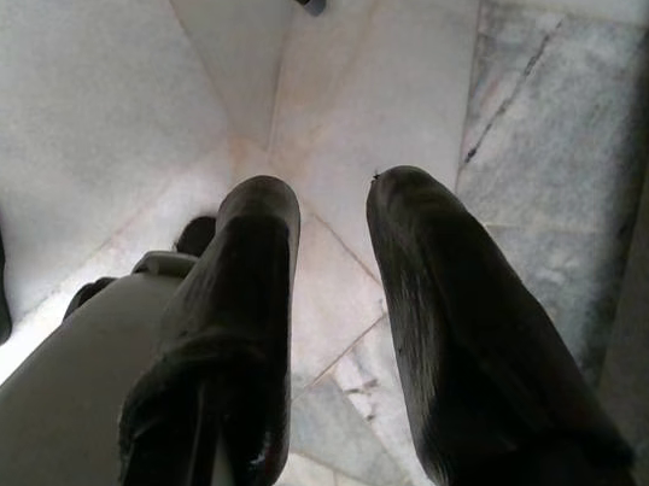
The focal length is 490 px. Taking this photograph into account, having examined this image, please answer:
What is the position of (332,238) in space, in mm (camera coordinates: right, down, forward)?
(10, -6, 628)

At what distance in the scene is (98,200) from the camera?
569 mm

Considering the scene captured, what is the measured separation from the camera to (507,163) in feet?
2.134

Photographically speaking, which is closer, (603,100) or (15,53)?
(15,53)

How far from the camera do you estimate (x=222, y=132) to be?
0.587 metres

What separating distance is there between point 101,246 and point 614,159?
68.1 cm

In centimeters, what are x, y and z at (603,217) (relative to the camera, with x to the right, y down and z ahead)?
(38.4, -3.5, 68.6)

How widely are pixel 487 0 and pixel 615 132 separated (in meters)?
0.250

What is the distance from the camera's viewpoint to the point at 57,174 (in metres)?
0.557

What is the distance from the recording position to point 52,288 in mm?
582

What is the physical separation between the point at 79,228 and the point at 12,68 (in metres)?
0.197

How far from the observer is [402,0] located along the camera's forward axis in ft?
1.938

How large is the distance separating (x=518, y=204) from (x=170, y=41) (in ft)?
1.600

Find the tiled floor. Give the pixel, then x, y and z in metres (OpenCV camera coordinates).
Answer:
[64,85], at (-0.304, -0.185, 0.553)

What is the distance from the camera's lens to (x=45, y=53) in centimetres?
54.7

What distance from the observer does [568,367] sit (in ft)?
0.234

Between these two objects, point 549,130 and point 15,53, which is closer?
point 15,53
